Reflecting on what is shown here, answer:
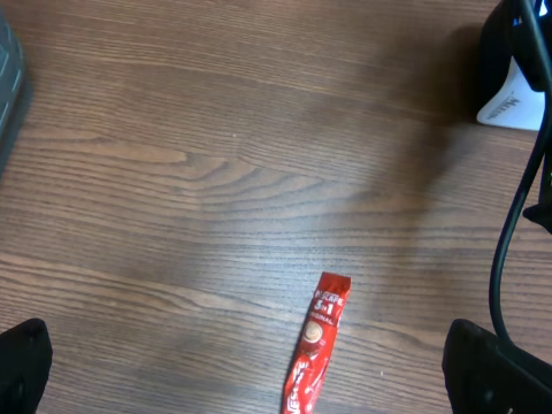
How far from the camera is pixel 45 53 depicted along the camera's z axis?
351mm

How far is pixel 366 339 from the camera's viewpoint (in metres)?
0.34

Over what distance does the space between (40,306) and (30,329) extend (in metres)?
0.27

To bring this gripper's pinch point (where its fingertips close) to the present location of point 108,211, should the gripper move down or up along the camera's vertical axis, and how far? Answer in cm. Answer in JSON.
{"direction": "up", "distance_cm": 3.1}

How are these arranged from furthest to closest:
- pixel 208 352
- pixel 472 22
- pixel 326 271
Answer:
pixel 472 22 > pixel 326 271 > pixel 208 352

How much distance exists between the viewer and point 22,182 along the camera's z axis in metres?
0.32

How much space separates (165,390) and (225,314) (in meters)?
0.08

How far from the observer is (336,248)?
0.35 meters

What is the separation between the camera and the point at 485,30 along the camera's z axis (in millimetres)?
401

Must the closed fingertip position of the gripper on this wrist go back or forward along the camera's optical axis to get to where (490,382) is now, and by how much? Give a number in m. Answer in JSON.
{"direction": "back", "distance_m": 0.020}

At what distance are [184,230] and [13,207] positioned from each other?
15.6 cm

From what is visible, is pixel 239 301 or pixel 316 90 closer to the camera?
pixel 239 301

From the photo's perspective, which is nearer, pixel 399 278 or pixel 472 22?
pixel 399 278

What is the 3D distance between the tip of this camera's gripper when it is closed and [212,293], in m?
0.24

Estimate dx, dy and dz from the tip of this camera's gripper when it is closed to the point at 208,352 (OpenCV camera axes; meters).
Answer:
(-0.048, 0.089, 0.218)

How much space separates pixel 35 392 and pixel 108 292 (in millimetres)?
245

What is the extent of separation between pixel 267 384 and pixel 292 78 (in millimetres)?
290

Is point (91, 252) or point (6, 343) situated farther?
point (91, 252)

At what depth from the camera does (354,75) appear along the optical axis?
395mm

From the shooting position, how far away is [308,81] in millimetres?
386

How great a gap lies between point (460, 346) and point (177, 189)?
292mm

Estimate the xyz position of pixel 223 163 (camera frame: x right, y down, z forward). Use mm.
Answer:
(-50, -41, 352)

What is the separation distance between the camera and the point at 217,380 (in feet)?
1.01

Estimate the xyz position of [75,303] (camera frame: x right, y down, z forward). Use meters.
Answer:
(-0.172, 0.082, 0.304)

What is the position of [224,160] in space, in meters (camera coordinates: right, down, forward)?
(-0.049, -0.044, 0.353)

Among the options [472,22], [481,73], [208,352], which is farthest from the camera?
[472,22]

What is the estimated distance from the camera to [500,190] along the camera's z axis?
388mm
